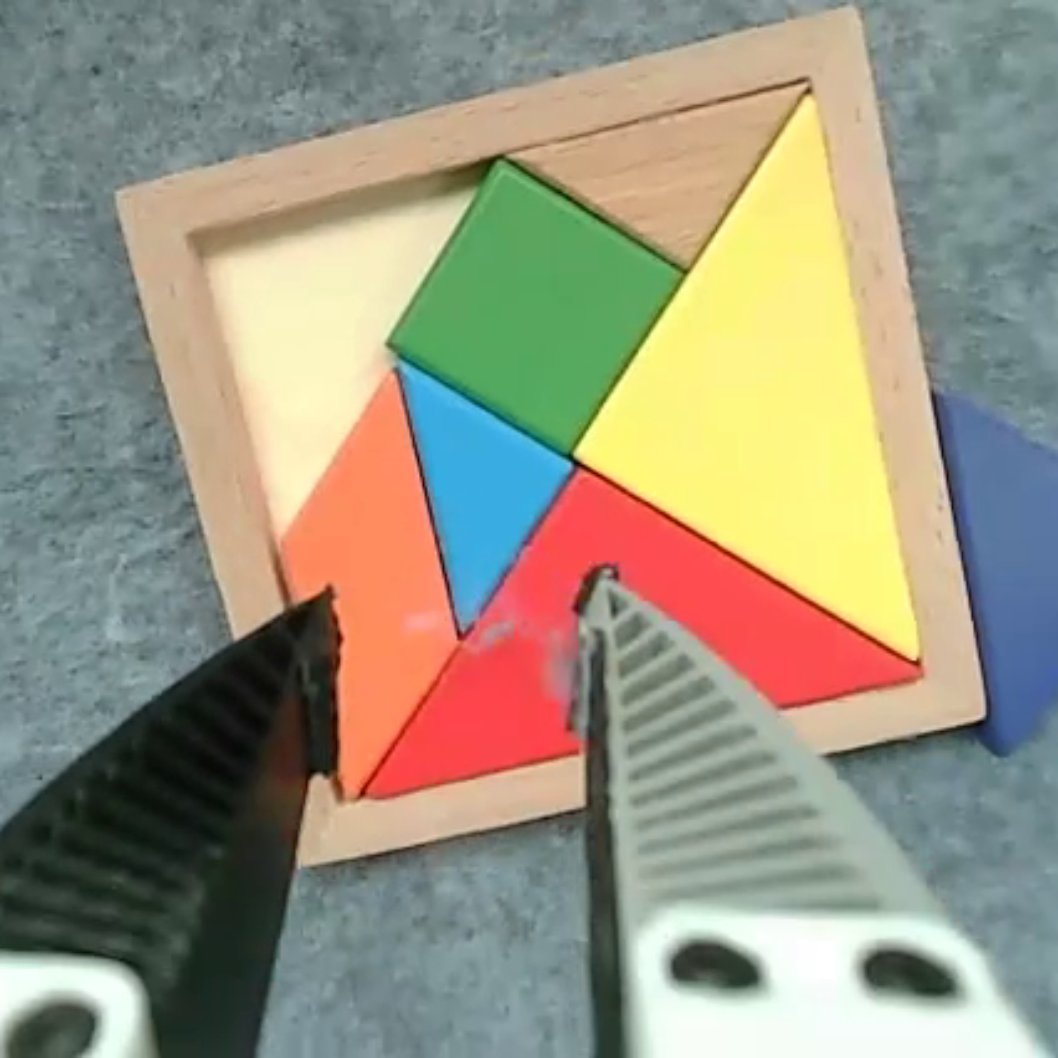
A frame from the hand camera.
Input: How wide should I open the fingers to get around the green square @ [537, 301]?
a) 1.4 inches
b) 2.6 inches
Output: a
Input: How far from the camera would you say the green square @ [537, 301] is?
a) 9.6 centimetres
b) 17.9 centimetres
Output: b
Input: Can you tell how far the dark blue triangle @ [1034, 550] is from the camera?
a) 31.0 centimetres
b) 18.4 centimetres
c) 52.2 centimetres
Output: b
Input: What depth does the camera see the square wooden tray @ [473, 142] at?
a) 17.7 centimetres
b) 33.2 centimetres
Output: a
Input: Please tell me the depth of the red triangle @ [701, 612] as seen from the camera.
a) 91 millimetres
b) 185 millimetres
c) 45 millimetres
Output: b
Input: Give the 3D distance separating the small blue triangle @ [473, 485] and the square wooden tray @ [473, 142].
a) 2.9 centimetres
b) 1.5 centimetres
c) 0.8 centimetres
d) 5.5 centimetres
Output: d
